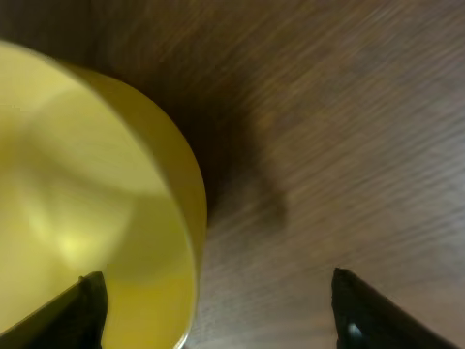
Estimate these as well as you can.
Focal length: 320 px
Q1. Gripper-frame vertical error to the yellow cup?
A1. Up by 0.5 centimeters

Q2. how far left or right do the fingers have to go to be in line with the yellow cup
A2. Left by 7.3 centimeters

